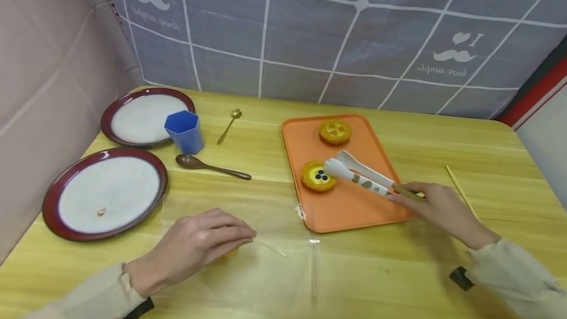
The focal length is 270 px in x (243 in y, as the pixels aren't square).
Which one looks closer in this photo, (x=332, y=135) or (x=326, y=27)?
(x=326, y=27)

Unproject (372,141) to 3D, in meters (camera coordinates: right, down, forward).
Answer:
(0.202, -0.045, 0.600)

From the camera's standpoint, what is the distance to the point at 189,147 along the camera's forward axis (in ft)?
1.811

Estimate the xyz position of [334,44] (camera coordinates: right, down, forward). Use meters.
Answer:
(0.100, -0.250, 0.503)

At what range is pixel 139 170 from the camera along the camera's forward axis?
0.536 metres

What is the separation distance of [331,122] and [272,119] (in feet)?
0.471

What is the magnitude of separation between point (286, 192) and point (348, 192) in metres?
0.123

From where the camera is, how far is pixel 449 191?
405mm

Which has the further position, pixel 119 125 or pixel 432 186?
pixel 119 125

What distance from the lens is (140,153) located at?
55.7 centimetres

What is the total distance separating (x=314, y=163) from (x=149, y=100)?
0.413 metres

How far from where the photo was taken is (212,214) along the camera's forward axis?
1.168ft

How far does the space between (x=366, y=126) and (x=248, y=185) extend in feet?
1.040

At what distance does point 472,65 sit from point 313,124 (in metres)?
0.365

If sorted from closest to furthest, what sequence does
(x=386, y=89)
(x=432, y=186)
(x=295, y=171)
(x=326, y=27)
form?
(x=432, y=186)
(x=326, y=27)
(x=295, y=171)
(x=386, y=89)

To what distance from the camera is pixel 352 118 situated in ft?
2.133

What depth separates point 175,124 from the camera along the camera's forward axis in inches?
19.92

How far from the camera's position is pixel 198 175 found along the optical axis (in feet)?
1.794

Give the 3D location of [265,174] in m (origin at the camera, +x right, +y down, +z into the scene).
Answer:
(-0.038, 0.034, 0.552)

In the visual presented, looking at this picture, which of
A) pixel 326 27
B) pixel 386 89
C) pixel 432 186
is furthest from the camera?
pixel 386 89

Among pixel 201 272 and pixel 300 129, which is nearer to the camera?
pixel 201 272

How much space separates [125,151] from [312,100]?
44.9 centimetres

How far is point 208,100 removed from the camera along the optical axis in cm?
67.2
